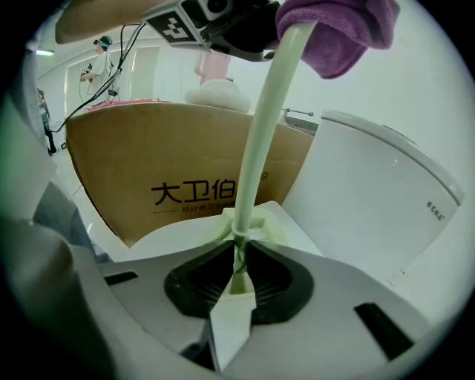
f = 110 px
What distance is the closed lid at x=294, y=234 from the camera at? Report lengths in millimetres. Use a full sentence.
The closed lid at x=294, y=234 is at a depth of 252 millimetres.
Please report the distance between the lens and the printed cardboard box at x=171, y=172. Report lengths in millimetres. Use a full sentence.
The distance from the camera to the printed cardboard box at x=171, y=172 is 274 millimetres.
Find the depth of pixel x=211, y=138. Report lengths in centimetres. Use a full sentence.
From the lens, pixel x=211, y=138 is about 26.8 centimetres away.
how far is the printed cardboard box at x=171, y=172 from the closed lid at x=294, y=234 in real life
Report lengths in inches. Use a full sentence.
Taking depth into account, the closed lid at x=294, y=234 and the printed cardboard box at x=171, y=172 are 14.1 inches apart.
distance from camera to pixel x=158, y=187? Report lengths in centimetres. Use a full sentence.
From the lens, pixel x=158, y=187 is about 27.8 centimetres away.
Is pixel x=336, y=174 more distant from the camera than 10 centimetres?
Yes.
